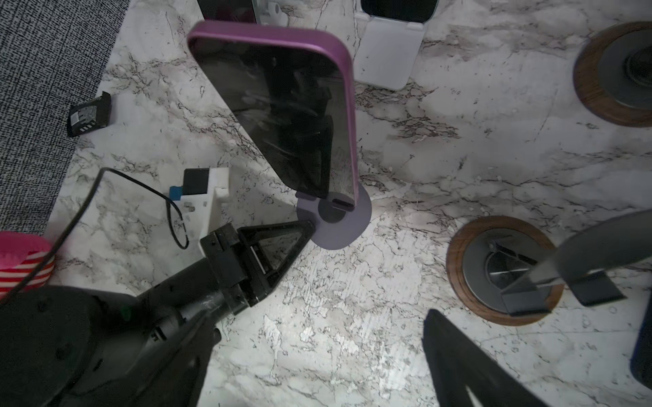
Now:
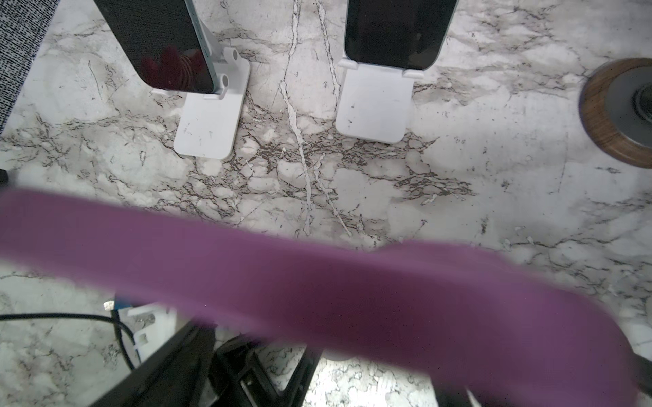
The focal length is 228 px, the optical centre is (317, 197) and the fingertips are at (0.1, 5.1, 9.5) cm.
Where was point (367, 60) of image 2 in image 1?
[378, 13]
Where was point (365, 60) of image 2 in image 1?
[377, 13]
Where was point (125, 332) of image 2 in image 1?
[176, 210]
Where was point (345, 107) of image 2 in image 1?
[361, 57]
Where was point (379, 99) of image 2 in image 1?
[390, 51]
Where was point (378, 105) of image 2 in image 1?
[388, 56]
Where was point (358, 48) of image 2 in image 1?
[371, 2]
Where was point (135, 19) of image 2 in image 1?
out of view
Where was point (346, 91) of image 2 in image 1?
[364, 44]
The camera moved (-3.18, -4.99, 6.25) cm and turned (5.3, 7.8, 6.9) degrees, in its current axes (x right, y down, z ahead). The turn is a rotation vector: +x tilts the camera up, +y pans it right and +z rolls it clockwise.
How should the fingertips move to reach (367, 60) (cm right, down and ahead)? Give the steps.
Same point in image 1: (378, 13)
Lens distortion: small
With the camera's turn undone = (378, 13) rotated by (-5.3, -7.8, -6.9) degrees = (324, 45)
Disparity in x = 324 - 367 = -43 px
Pixels from centre = 324 - 317 = 7 px
Depth = (focal length · move right - pixels from centre · move ahead) / disparity = (228 · (-3.18) - 7 · 6.25) / (-43) = (-725.04 - 43.75) / (-43) = -768.79 / (-43) = 17.9 cm
Right of the camera ≈ 3.9 cm
Down from the camera ≈ -10.0 cm
Offset = (right, down, depth) - fingertips = (3.9, -10.0, 17.9) - (0.1, 5.1, 9.5) = (3.8, -15.1, 8.4) cm
Is that point where the fingertips would close? no
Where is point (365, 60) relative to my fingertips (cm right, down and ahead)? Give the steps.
Same point in image 1: (377, 13)
Lens distortion: small
With the camera's turn undone = (377, 13) rotated by (-5.3, -7.8, -6.9) degrees = (323, 45)
Disparity in x = 323 - 365 = -42 px
Pixels from centre = 323 - 317 = 6 px
Depth = (focal length · move right - pixels from centre · move ahead) / disparity = (228 · (-3.18) - 6 · 6.25) / (-42) = (-725.04 - 37.5) / (-42) = -762.54 / (-42) = 18.2 cm
Right of the camera ≈ 3.9 cm
Down from the camera ≈ -10.2 cm
Offset = (right, down, depth) - fingertips = (3.9, -10.2, 18.2) - (0.1, 5.1, 9.5) = (3.8, -15.3, 8.7) cm
Is that point where the fingertips would close? no
